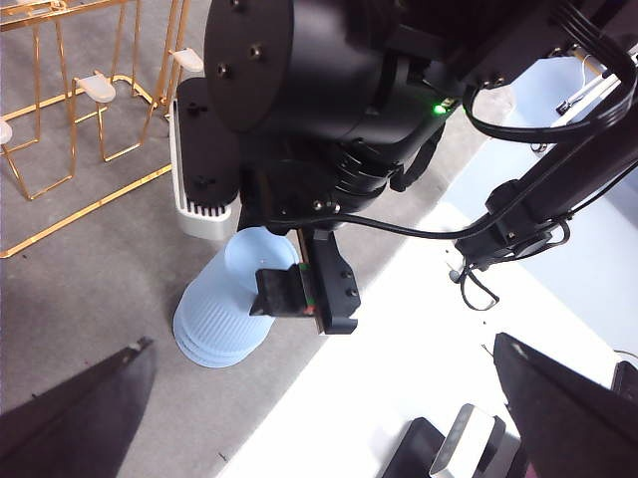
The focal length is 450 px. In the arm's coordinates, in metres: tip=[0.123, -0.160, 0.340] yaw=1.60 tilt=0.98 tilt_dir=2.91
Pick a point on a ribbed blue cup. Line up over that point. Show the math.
Ribbed blue cup: pixel (215, 331)
Spot straight below the gripper: (189, 473)
Error right in the picture ≈ -0.002 m
Error up in the picture ≈ 0.098 m
Picture right, in the arm's axes = (cos(yaw), sin(yaw)) = (cos(1.60), sin(1.60)) = (-0.029, 1.000)
Picture up, in the arm's axes = (-sin(yaw), cos(yaw)) = (-1.000, -0.029)
Move = error right × picture right + error up × picture up = -0.002 × (-0.029, 1.000) + 0.098 × (-1.000, -0.029) = (-0.098, -0.005) m
Target = tip + move = (0.123, -0.160) + (-0.098, -0.005) = (0.025, -0.165) m
Distance to move = √((-0.098)² + (-0.005)²) = 0.098 m
Lined up already (within 0.02 m)? 0.098 ≥ 0.02, so no
